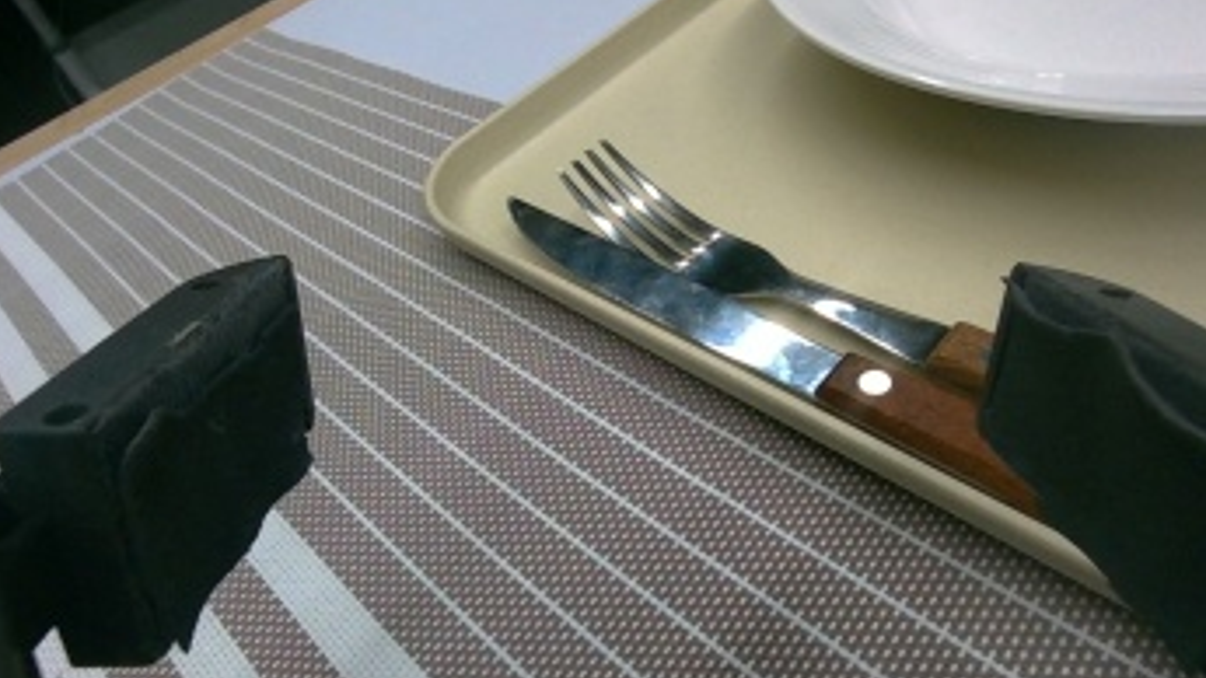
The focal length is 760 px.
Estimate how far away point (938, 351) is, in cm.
15.1
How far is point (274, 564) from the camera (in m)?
0.161
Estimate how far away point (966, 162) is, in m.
0.205
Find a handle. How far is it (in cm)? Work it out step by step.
Pixel: (917, 414)
Opposite edges: (923, 460), (959, 392)
Apparent size = sqrt((959 - 923)^2 + (460 - 392)^2) = 77 px
Real size: about 1.5 cm
Depth = focal length * real size / apparent size = 760 * 1.5 / 77 = 14.8 cm
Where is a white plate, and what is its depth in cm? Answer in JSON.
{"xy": [1092, 12], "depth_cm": 24.1}
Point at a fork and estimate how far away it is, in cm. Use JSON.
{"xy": [630, 207], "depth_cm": 21.9}
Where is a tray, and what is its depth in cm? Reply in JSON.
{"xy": [907, 190], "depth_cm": 20.2}
